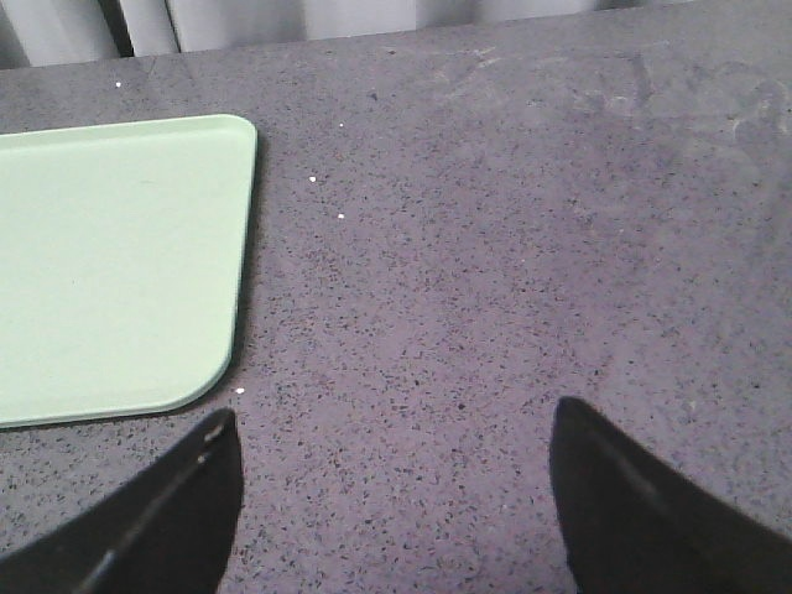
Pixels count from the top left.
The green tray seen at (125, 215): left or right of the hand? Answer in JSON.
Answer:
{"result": "left"}
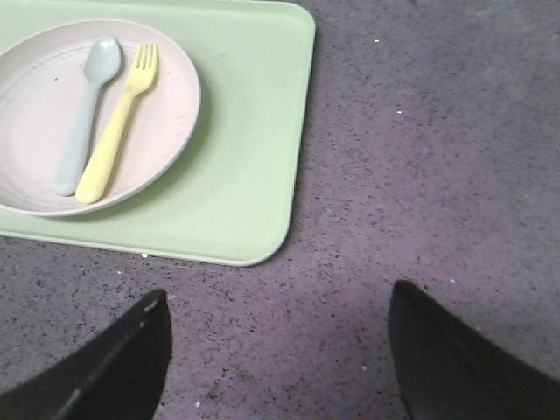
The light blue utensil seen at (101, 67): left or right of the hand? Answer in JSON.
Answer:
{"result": "left"}
